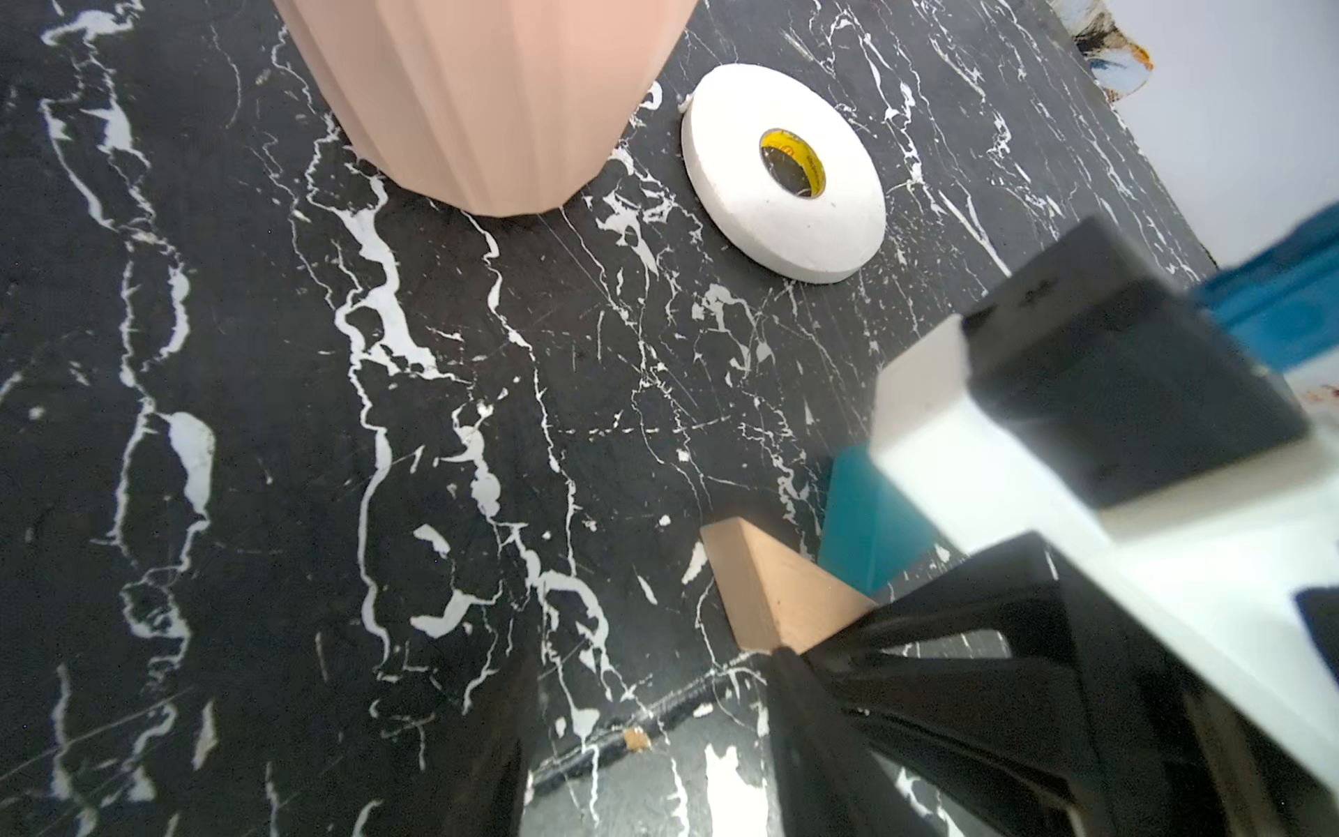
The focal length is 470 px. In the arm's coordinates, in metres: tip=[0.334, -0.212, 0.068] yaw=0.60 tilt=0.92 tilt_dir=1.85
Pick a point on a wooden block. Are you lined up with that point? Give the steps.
Wooden block: pixel (788, 602)
Where the gripper would land if it went straight down: (584, 652)
Offset right in the picture ≈ 0.055 m
Offset up in the picture ≈ 0.012 m
Picture right, in the arm's axes = (cos(yaw), sin(yaw)) = (cos(0.60), sin(0.60)) = (0.825, 0.565)
Picture up, in the arm's axes = (-sin(yaw), cos(yaw)) = (-0.565, 0.825)
Move = offset right · picture right + offset up · picture up = 0.055 · (0.825, 0.565) + 0.012 · (-0.565, 0.825) = (0.039, 0.041) m
Target = tip + move = (0.334, -0.212) + (0.039, 0.041) = (0.373, -0.171) m
Length of the move = √(0.039² + 0.041²) = 0.057 m
Lined up (within 0.02 m)? 0.057 ≥ 0.02, so no
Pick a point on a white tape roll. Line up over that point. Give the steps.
White tape roll: pixel (750, 114)
Where the gripper would land if it went straight down: (584, 652)
Offset right in the picture ≈ 0.069 m
Offset up in the picture ≈ 0.229 m
Picture right, in the arm's axes = (cos(yaw), sin(yaw)) = (cos(0.60), sin(0.60)) = (0.825, 0.565)
Picture up, in the arm's axes = (-sin(yaw), cos(yaw)) = (-0.565, 0.825)
Move = offset right · picture right + offset up · picture up = 0.069 · (0.825, 0.565) + 0.229 · (-0.565, 0.825) = (-0.072, 0.228) m
Target = tip + move = (0.334, -0.212) + (-0.072, 0.228) = (0.262, 0.016) m
Length of the move = √((-0.072)² + 0.228²) = 0.239 m
Already lined up (within 0.02 m)? 0.239 ≥ 0.02, so no
